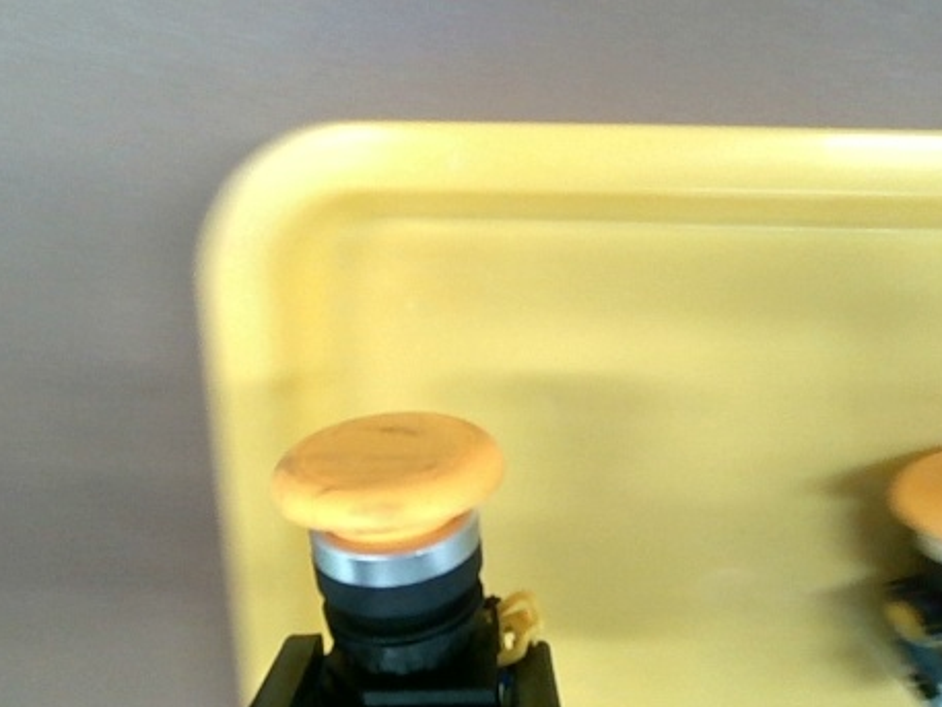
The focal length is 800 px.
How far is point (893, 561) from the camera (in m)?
0.235
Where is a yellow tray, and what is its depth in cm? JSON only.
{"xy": [705, 330], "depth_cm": 21.1}
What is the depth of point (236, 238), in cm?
17.8
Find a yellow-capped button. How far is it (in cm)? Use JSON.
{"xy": [380, 481], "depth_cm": 13.4}
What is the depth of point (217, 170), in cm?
19.9
